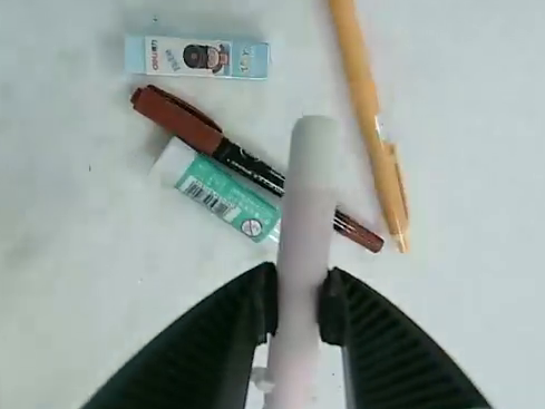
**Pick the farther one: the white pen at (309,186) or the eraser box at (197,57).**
The eraser box

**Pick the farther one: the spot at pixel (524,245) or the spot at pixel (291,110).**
The spot at pixel (524,245)

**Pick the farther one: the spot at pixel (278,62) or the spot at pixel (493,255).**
The spot at pixel (493,255)

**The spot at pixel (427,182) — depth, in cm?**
26.6 centimetres

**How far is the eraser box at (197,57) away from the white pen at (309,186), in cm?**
12.2 centimetres

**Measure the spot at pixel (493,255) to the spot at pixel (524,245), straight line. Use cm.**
2.0 centimetres

